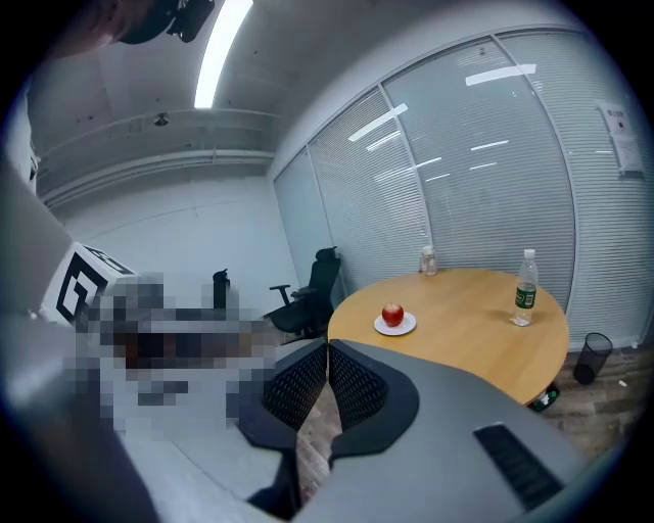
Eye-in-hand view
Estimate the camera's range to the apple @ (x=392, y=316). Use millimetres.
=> About 476 mm.
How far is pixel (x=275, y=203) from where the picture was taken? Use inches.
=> 96.1 in or so.
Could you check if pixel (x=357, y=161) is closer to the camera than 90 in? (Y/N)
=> Y
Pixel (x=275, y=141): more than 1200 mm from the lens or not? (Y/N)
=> Y
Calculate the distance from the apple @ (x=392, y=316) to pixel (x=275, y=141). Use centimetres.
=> Best guess: 281.7 cm.
